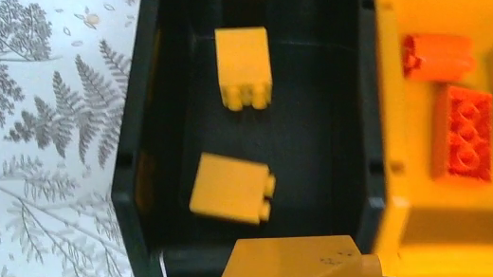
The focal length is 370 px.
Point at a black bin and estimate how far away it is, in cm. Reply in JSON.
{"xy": [317, 138], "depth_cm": 25.2}
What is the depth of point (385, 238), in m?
0.179
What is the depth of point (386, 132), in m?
0.174
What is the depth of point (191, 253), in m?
0.184
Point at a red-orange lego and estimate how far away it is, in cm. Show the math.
Pixel: (462, 155)
Opposite edges: (461, 178), (466, 89)
Span in pixels = √((466 - 461)² + (178 - 89)²) = 89 px
Real span ≈ 6.0 cm
Distance = focal length × real span / span in pixels = 370 × 6.0 / 89 = 24.9 cm
